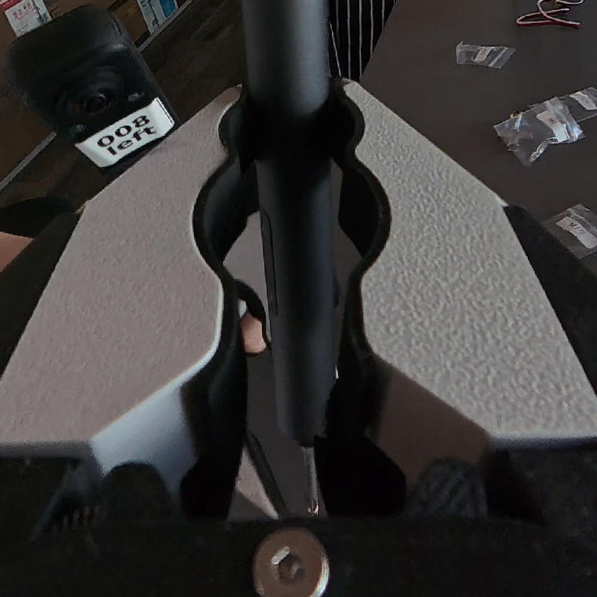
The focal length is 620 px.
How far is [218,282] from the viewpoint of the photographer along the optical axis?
0.084 metres

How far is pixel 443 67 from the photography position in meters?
0.581

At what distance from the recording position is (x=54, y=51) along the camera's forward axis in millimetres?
202

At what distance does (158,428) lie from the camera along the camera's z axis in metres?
0.073

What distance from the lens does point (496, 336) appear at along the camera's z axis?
78 mm

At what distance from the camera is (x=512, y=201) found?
0.437 meters

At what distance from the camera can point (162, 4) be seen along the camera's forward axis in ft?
11.816

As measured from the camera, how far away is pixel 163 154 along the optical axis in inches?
4.13

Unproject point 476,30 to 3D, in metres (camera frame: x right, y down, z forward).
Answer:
(0.193, -0.291, 0.615)

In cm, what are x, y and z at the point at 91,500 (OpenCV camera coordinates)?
(-2.1, 1.9, 7.1)

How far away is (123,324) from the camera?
8.0 cm
